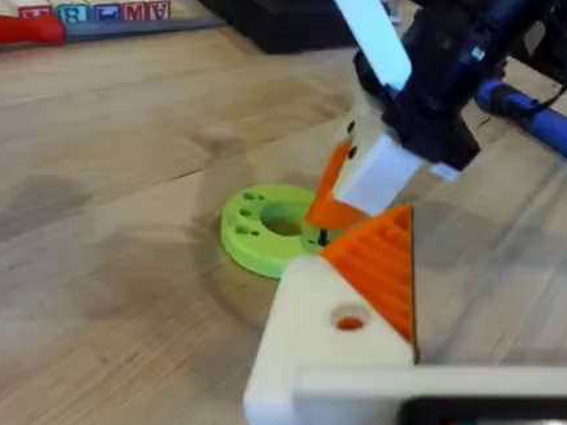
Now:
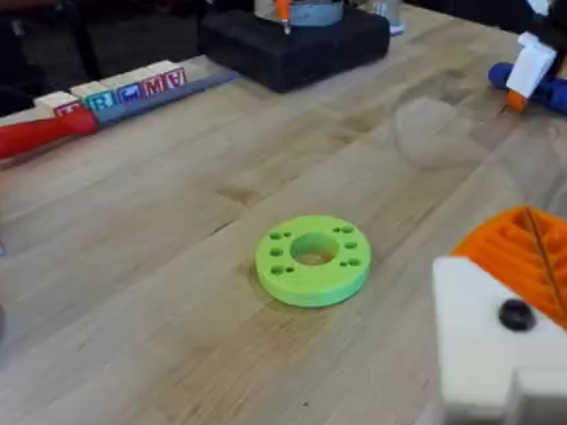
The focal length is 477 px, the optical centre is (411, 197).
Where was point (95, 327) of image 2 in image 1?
[30, 250]
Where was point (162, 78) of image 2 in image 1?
[145, 6]
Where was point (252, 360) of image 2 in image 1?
[202, 316]
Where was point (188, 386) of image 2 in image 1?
[128, 331]
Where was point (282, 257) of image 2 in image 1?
[250, 219]
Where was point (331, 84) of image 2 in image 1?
[321, 57]
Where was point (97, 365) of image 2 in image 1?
[28, 291]
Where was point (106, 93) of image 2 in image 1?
[81, 7]
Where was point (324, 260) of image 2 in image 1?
[294, 232]
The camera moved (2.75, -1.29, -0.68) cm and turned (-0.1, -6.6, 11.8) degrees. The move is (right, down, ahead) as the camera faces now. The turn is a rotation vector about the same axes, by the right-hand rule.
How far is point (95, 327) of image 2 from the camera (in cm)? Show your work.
Match in image 1: (30, 250)
Lens distortion: small
Without the rotation = (30, 250) rotated by (0.1, 6.6, -11.8) degrees = (129, 311)
Disparity in x = 129 - 95 = 34 px
Pixels from centre = 129 - 411 = -282 px
Depth = (focal length · move right - pixels from centre · move ahead) / disparity = (477 · 2.75 - (-282) · (-0.68)) / 34 = (1311.75 - 191.76) / 34 = 1119.99 / 34 = 32.9 cm
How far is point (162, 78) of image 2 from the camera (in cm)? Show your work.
Match in image 1: (145, 6)
Lens distortion: small
Without the rotation = (145, 6) rotated by (0.1, 6.6, -11.8) degrees = (182, 66)
Disparity in x = 182 - 162 = 20 px
Pixels from centre = 182 - 411 = -229 px
Depth = (focal length · move right - pixels from centre · move ahead) / disparity = (477 · 2.75 - (-229) · (-0.68)) / 20 = (1311.75 - 155.72) / 20 = 1156.03 / 20 = 57.8 cm
